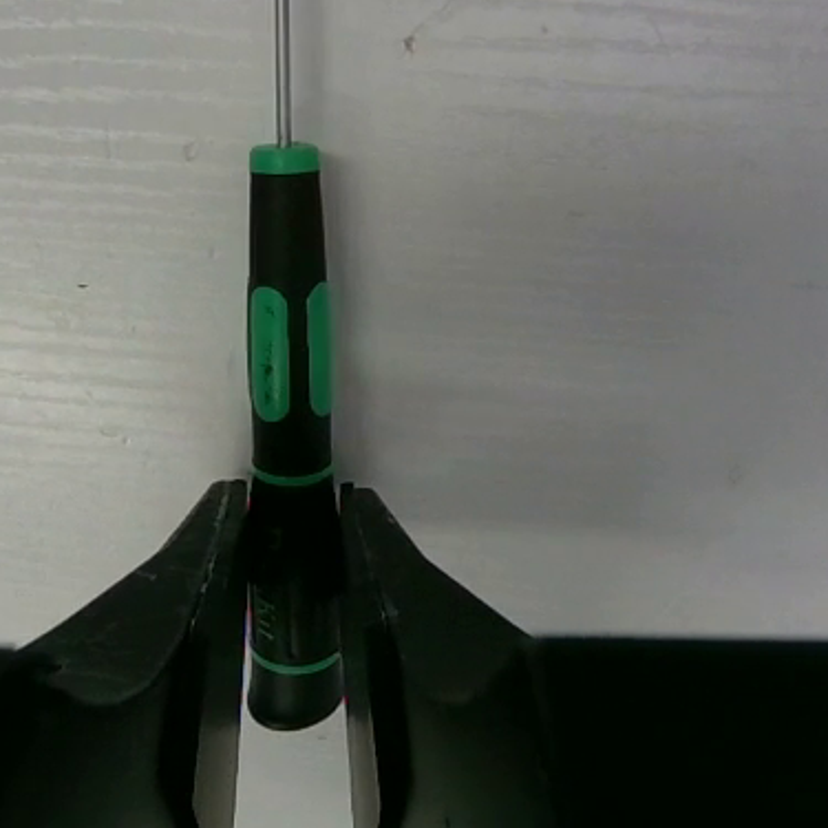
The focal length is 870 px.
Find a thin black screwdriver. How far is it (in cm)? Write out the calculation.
Location: (292, 524)
Endpoints: (249, 294), (327, 292)
Span in pixels = √((327 - 249)² + (294 - 292)²) = 78 px
True span ≈ 1.2 cm
Depth = focal length × true span / span in pixels = 870 × 1.2 / 78 = 13.4 cm
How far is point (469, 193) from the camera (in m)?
0.132
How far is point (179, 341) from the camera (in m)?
0.143
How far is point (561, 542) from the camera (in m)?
0.156
